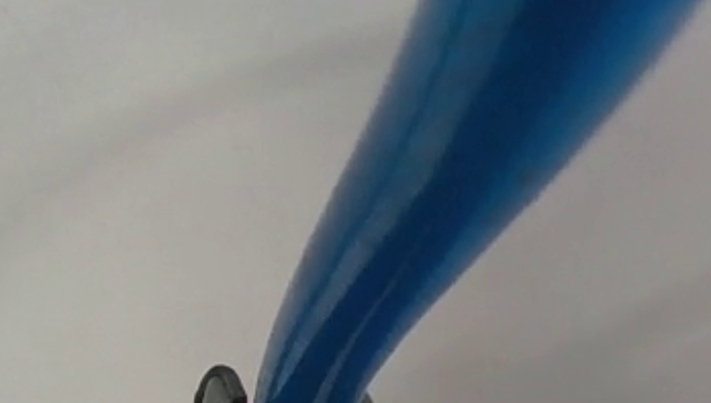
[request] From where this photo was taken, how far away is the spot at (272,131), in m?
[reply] I'd say 0.256 metres.
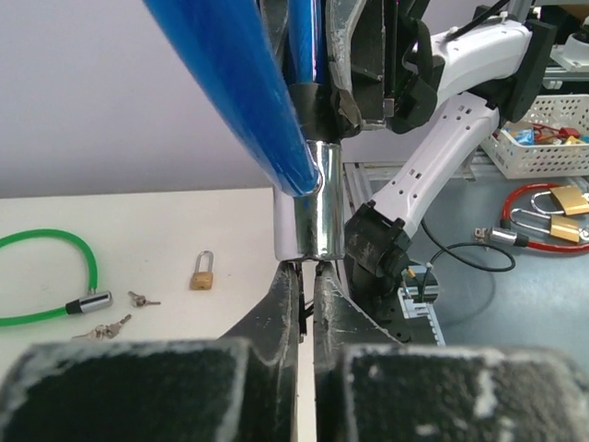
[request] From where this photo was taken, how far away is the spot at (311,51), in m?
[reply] I'd say 0.137 metres.
